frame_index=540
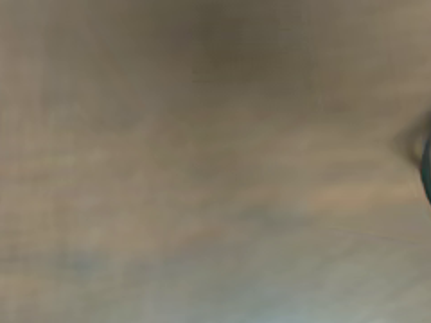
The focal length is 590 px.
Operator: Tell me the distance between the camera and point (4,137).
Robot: Around 28.6 cm
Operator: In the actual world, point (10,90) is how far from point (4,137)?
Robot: Around 2.2 cm
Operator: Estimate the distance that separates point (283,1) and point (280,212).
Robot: Around 10.4 cm
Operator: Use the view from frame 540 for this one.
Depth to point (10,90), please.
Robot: Around 28.9 cm
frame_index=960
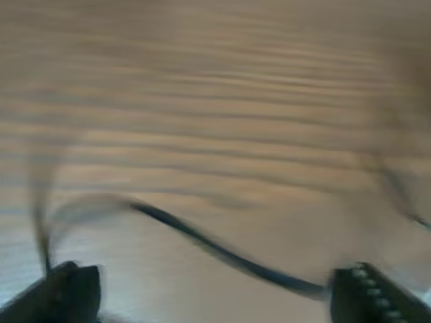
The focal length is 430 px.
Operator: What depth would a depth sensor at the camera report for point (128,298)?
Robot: Around 26.0 cm
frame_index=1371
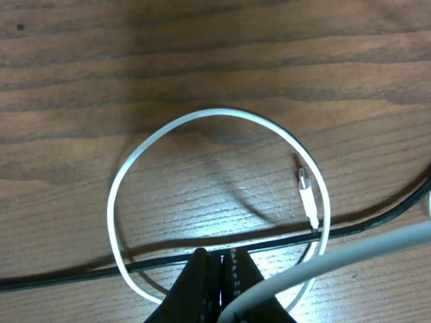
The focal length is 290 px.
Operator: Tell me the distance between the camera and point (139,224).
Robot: Around 15.0 cm
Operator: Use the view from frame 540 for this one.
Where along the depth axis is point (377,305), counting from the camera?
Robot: Around 26.6 cm
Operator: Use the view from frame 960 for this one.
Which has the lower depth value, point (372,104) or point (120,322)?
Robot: Point (120,322)
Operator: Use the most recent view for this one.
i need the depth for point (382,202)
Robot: Around 15.1 cm
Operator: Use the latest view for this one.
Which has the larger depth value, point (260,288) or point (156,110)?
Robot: Point (156,110)
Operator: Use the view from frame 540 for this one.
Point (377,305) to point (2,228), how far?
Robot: Around 17.6 cm
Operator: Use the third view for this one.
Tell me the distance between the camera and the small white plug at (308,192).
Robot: Around 14.9 cm
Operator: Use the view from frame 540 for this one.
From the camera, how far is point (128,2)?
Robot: Around 29.4 cm
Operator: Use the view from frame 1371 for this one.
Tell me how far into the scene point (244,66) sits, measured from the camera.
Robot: Around 13.6 cm
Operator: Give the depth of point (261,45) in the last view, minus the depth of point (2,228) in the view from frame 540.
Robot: -14.4 cm
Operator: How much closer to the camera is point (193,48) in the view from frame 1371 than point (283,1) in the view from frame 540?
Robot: 15.7 cm
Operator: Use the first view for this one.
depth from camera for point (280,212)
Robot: Around 27.5 cm
